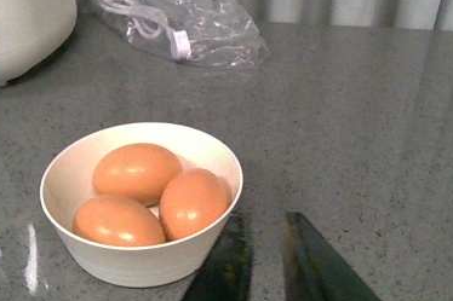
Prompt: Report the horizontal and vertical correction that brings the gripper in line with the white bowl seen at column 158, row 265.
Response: Left by 0.039 meters / down by 0.124 meters

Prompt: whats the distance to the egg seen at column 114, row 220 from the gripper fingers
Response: About 0.176 meters

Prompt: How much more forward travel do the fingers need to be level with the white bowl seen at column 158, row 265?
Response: About 0.104 meters

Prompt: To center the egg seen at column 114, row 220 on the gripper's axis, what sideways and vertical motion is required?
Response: Left by 0.064 meters / down by 0.110 meters

